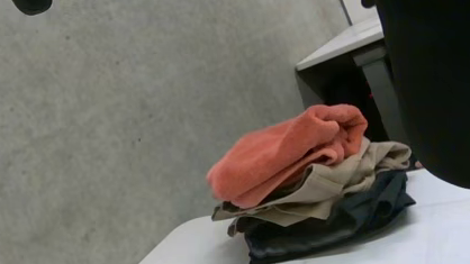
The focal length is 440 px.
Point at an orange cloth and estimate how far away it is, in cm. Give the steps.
Pixel: (272, 155)
Endpoints: (212, 189), (360, 113)
Size in pixels = sqrt((360 - 212)**2 + (189 - 113)**2) = 166 px
Real size ~ 24.0 cm
Distance from the camera = focal length * real size / size in pixels = 440 * 24.0 / 166 = 63.6 cm
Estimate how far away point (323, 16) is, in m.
2.31
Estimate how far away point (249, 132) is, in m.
1.36
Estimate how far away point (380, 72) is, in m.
1.63
